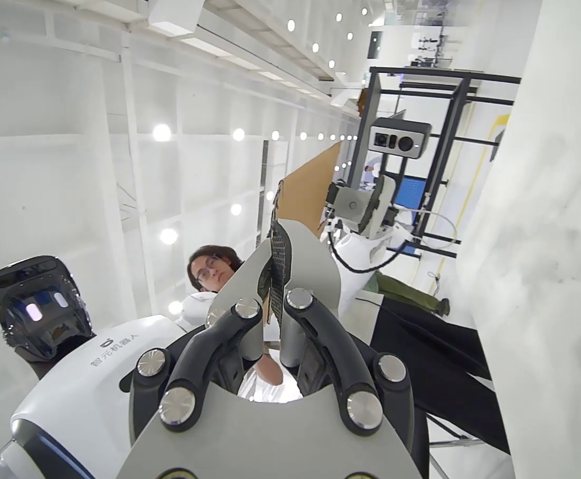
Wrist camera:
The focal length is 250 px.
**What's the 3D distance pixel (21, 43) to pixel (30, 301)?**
365.6 cm

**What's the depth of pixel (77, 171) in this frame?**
295.2 cm

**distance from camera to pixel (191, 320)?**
57.8 cm

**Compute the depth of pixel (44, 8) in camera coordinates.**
227.7 cm

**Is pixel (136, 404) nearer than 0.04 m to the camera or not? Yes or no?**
No

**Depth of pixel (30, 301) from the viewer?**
45.8 cm

